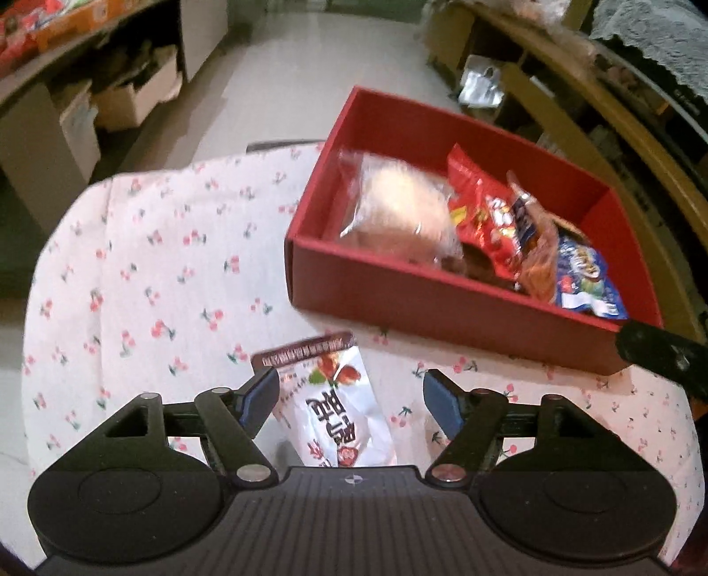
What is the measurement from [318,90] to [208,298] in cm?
99.5

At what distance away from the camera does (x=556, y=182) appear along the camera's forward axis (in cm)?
27.8

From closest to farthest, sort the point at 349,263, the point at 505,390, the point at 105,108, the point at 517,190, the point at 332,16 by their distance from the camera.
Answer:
1. the point at 349,263
2. the point at 505,390
3. the point at 517,190
4. the point at 105,108
5. the point at 332,16

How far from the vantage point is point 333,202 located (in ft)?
0.826

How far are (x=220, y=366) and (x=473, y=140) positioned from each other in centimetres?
28.0

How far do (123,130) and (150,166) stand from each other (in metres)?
0.139

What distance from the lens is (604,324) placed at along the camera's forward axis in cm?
16.5

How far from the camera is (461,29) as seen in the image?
831 millimetres

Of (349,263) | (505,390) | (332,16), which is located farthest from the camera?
(332,16)

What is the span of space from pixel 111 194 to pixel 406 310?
10.47 inches

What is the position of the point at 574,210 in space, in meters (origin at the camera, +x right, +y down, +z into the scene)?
(0.243, -0.099, 0.298)

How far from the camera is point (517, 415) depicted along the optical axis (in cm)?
8.9

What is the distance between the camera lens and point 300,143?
1.098 ft

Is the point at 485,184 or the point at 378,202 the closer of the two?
the point at 378,202

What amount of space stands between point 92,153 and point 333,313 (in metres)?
0.590

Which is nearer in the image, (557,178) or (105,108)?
(557,178)

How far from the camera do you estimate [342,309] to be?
204 mm

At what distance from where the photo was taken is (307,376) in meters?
0.180

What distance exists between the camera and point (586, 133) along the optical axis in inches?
16.02

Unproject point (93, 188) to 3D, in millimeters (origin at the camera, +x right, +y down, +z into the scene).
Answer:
(-232, -99, 214)

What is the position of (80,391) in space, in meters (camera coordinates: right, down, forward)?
(-0.179, 0.059, 0.155)

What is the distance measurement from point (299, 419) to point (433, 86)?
1.339 m

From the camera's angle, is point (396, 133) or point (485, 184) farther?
point (396, 133)
